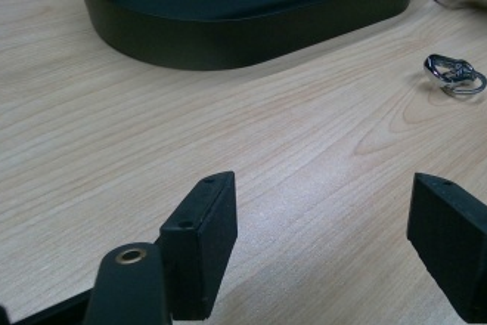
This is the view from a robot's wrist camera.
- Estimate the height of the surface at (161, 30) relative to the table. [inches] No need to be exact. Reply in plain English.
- It's 1 in up.
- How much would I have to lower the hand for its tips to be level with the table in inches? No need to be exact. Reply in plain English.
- The drop is 1 in.
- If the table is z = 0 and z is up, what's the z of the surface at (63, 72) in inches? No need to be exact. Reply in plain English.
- Its height is 0 in.
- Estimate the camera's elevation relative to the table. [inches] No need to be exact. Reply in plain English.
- The camera is at 5 in.
